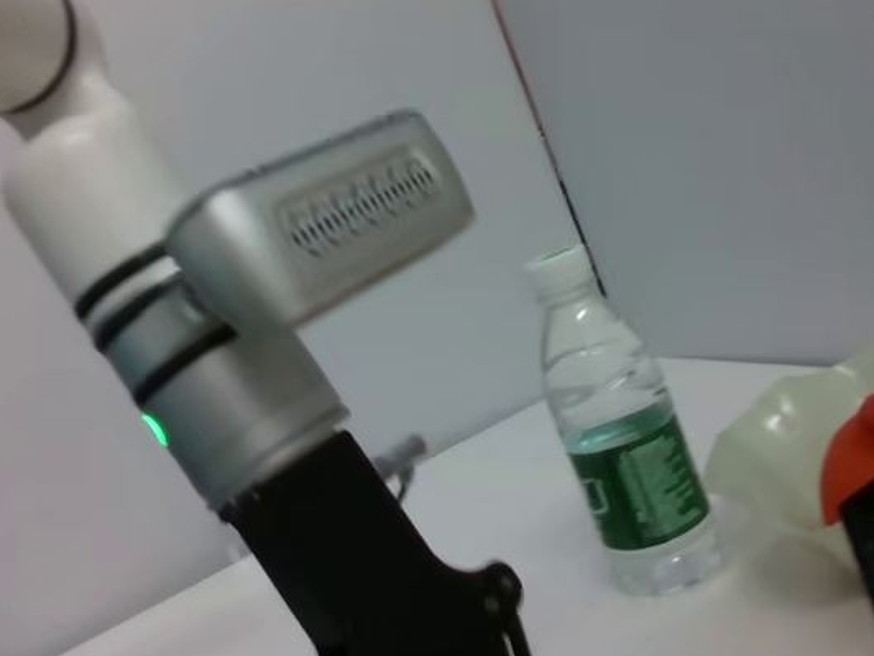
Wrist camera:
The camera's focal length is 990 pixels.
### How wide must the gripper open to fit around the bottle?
About 5.8cm.

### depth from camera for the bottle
About 48.9cm.

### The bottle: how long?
About 17.9cm.

